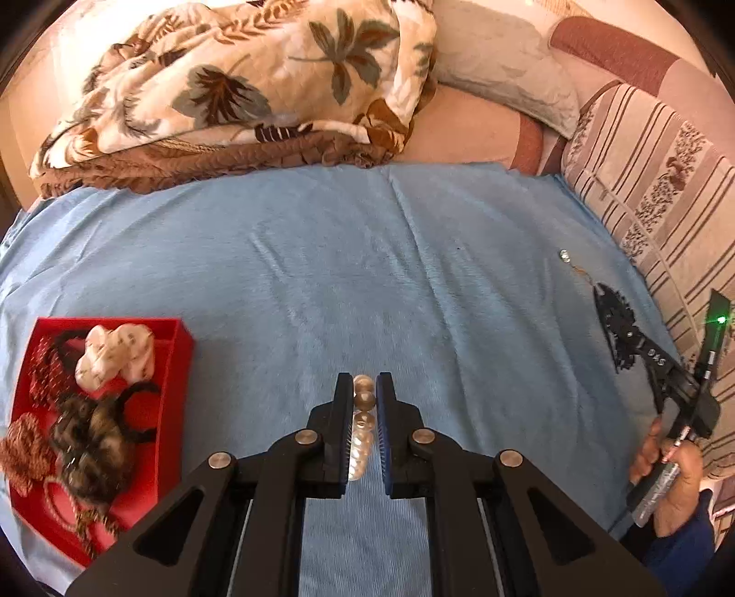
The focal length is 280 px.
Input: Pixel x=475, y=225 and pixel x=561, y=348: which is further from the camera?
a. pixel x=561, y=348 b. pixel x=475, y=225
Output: b
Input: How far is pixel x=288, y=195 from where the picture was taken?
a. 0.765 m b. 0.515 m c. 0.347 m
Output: c
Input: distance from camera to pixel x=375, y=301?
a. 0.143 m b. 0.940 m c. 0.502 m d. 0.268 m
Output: d
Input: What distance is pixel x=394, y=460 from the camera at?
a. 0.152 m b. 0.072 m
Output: b
